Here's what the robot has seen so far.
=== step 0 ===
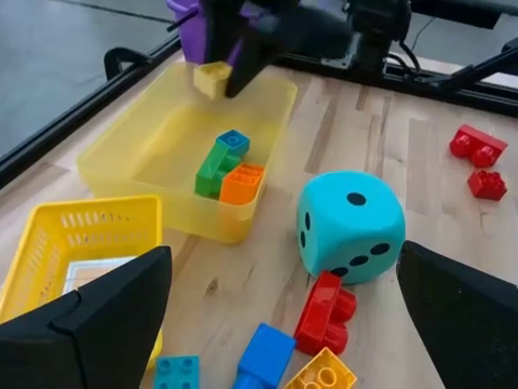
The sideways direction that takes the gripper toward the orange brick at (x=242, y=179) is left.
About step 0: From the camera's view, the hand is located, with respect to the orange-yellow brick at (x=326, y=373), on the left.
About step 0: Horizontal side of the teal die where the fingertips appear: left
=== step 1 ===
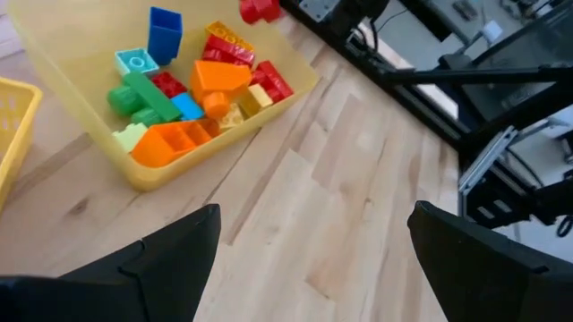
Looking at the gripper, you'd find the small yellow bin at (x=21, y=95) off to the left in this shot.
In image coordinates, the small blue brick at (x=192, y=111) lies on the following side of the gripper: left.
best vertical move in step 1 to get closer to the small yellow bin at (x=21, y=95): up
